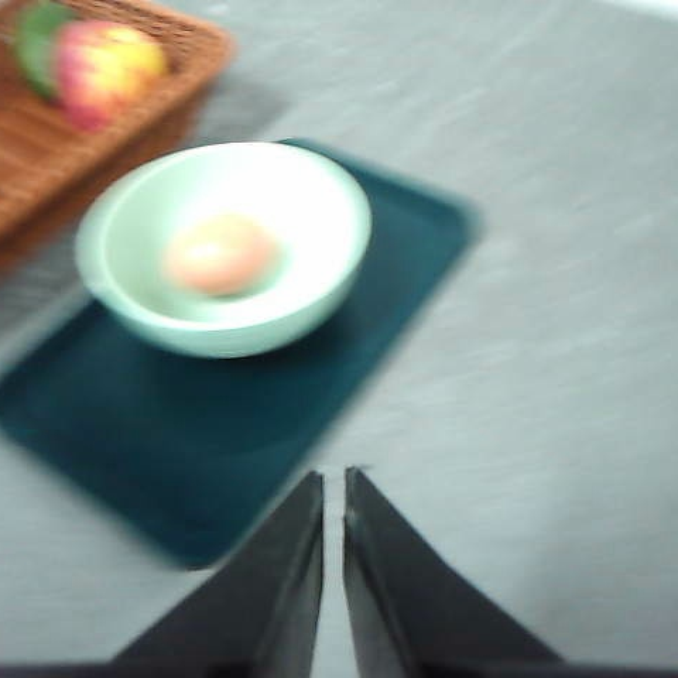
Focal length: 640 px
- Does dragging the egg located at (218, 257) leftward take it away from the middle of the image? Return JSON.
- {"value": "yes"}
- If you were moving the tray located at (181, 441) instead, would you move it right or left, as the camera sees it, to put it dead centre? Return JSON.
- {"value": "right"}
